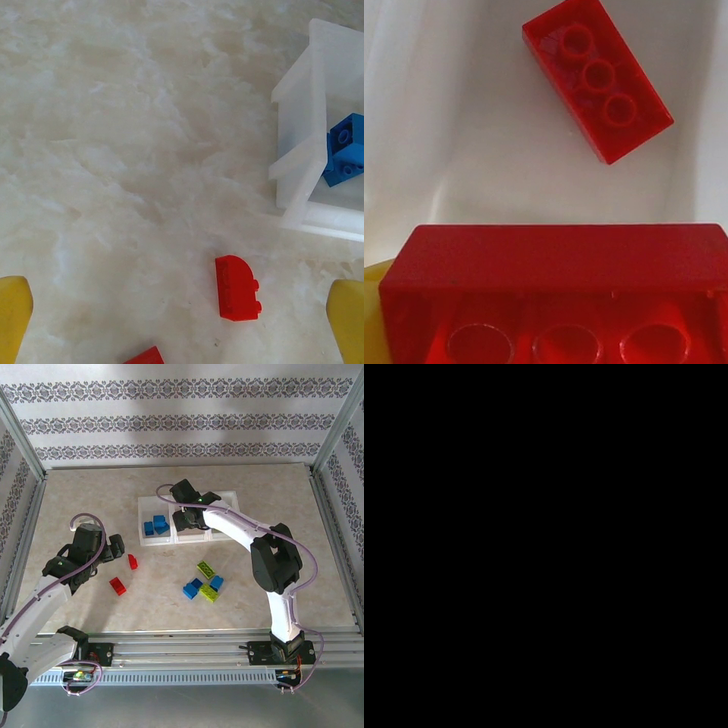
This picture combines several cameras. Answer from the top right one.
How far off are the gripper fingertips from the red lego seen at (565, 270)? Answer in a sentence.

Measured at the fingertips, my distance to the red lego seen at (565, 270) is 2.7 cm.

